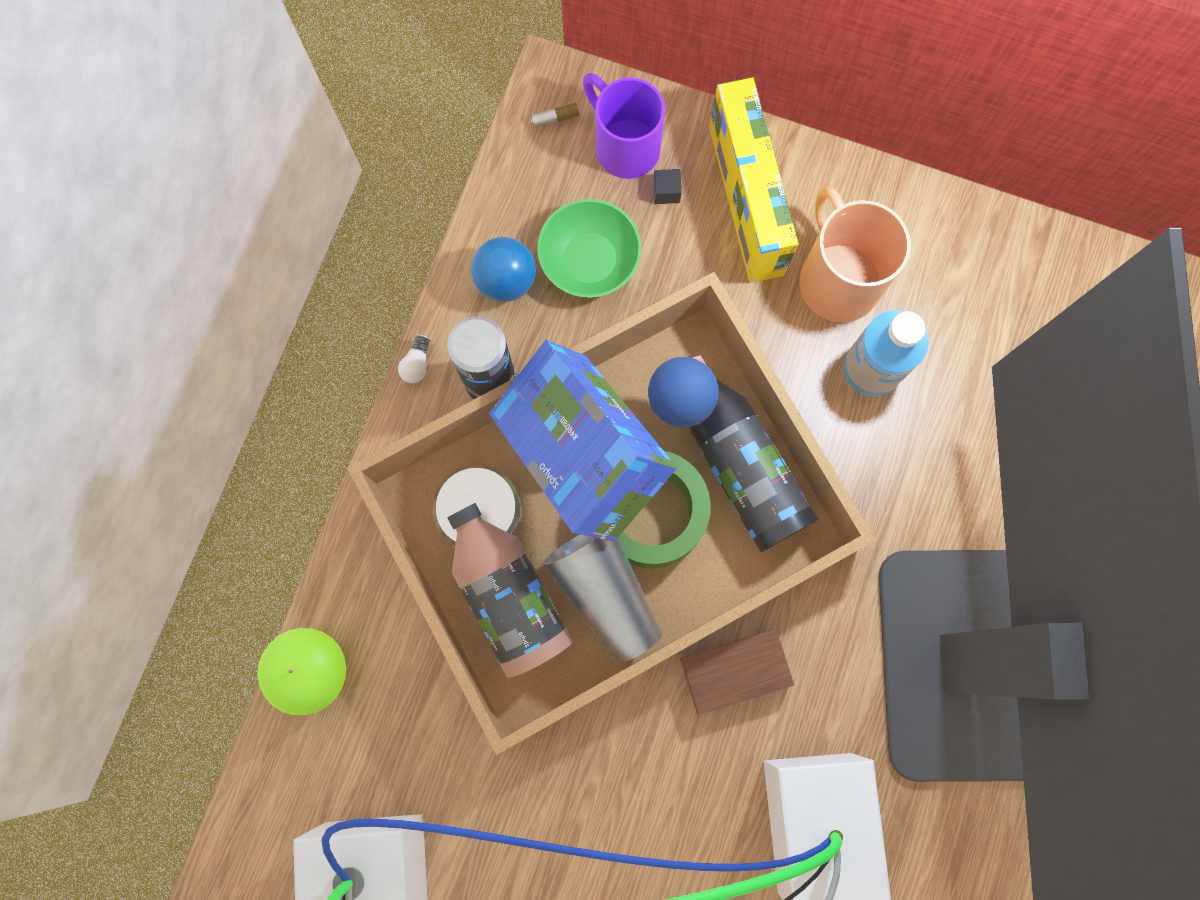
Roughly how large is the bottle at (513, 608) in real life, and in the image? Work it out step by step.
Actual size ≈ 15.8 cm
Opposite edges: (461, 510), (542, 663)
Size in the image = √((542 − 461)² + (663 − 510)²) = 173 px
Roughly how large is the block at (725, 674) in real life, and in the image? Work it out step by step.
Actual size ≈ 9.6 cm
Opposite edges: (688, 686), (785, 657)
Size in the image = √((785 − 688)² + (686 − 657)²) = 101 px
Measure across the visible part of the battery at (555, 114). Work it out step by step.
Actual size ≈ 5.1 cm
Opposite edges: (531, 121), (577, 109)
Size in the image = √((577 − 531)² + (121 − 109)²) = 48 px
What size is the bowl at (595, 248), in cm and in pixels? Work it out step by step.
Actual size ≈ 10.5 cm
Opposite edges: (538, 248), (640, 248)
Size in the image = 640 − 538 = 102 px
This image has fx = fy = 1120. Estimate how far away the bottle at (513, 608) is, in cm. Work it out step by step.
Depth = focal length × actual size / size in the image = 1120 × 15.8 / 173 = 102.3 cm
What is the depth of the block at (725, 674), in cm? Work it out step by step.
Depth = focal length × actual size / size in the image = 1120 × 9.6 / 101 = 106.5 cm
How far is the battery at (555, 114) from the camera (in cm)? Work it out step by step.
Depth = focal length × actual size / size in the image = 1120 × 5.1 / 48 = 119.0 cm
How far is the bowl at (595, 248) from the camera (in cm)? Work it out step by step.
Depth = focal length × actual size / size in the image = 1120 × 10.5 / 102 = 115.3 cm
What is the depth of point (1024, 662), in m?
0.875
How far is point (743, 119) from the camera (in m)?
1.111
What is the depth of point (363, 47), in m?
1.897
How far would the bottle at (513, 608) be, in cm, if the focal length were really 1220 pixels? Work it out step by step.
Depth = focal length × actual size / size in the image = 1220 × 15.8 / 173 = 111.4 cm
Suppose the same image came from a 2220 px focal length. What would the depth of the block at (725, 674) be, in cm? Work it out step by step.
Depth = focal length × actual size / size in the image = 2220 × 9.6 / 101 = 211.0 cm
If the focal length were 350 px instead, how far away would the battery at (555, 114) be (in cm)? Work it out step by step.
Depth = focal length × actual size / size in the image = 350 × 5.1 / 48 = 37.2 cm
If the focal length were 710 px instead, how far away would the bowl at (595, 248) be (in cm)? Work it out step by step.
Depth = focal length × actual size / size in the image = 710 × 10.5 / 102 = 73.1 cm
